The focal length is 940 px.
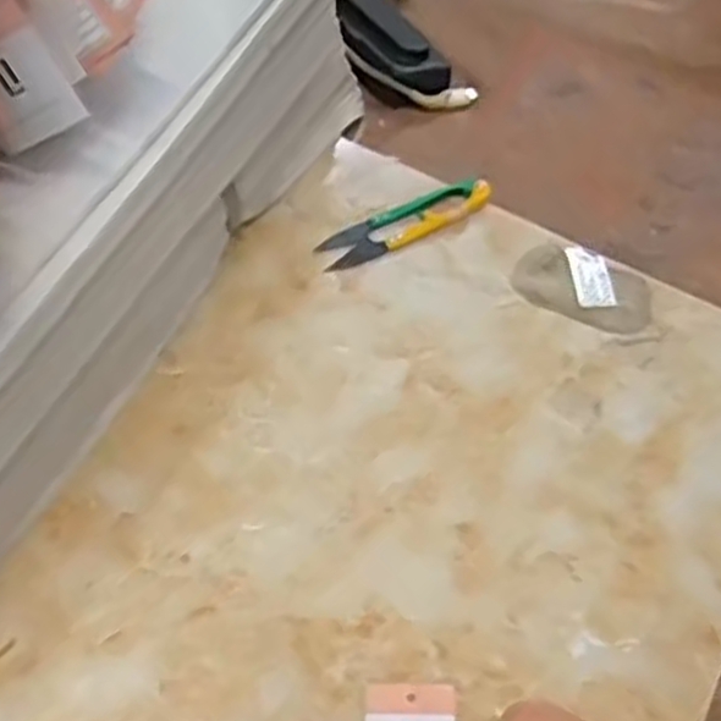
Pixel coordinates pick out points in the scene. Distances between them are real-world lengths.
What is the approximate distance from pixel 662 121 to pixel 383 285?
22.8 centimetres

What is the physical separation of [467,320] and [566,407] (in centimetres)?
6.9

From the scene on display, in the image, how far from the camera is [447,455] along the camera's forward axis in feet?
1.51

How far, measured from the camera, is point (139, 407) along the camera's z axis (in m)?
0.47

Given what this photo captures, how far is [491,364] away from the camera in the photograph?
48.7 cm

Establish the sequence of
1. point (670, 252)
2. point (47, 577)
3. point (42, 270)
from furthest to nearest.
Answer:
1. point (670, 252)
2. point (47, 577)
3. point (42, 270)

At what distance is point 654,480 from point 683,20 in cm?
37.3

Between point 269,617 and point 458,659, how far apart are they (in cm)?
8.6

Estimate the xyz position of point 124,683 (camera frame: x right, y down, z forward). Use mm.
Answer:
(-100, 137, 391)

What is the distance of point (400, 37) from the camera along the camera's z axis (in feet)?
1.97

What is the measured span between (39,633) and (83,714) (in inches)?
1.62

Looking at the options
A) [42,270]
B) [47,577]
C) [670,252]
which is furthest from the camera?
[670,252]

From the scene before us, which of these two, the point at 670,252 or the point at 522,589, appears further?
the point at 670,252

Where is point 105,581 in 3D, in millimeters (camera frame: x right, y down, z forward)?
(-114, 98, 414)

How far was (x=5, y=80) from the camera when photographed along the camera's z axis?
355 millimetres

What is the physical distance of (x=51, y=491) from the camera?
439 millimetres

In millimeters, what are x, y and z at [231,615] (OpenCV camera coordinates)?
(-57, 113, 413)

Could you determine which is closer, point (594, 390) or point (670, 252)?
point (594, 390)

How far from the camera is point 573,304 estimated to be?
1.662ft

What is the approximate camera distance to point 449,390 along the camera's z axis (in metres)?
0.48

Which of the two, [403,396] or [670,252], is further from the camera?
[670,252]

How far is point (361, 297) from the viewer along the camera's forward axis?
503 mm

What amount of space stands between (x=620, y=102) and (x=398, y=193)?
0.17m
